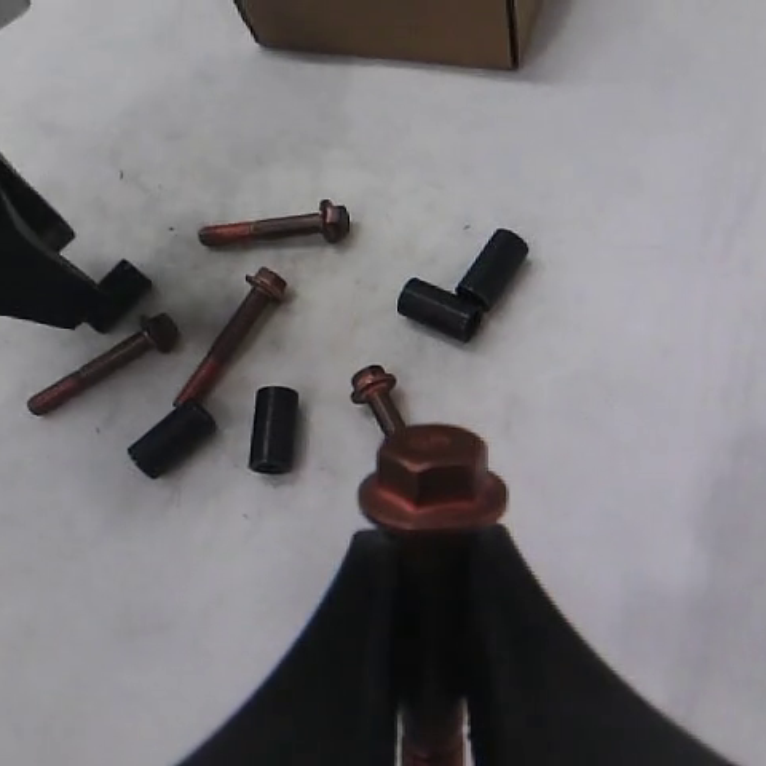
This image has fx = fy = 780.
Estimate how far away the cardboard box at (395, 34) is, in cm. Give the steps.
Physical size: about 14.5 cm
Endpoints: (252, 34), (530, 34)
Size in pixels = 530 - 252 = 278 px
Distance from the camera = focal length * physical size / size in pixels = 780 * 14.5 / 278 = 40.7 cm
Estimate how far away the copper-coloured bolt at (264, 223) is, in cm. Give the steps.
Physical size: about 6.9 cm
Endpoints: (209, 225), (349, 221)
Size in pixels = sqrt((349 - 209)^2 + (225 - 221)^2) = 140 px
Distance from the camera = focal length * physical size / size in pixels = 780 * 6.9 / 140 = 38.4 cm
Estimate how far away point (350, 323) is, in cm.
34.8
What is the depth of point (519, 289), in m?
0.34
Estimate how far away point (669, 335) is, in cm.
32.1
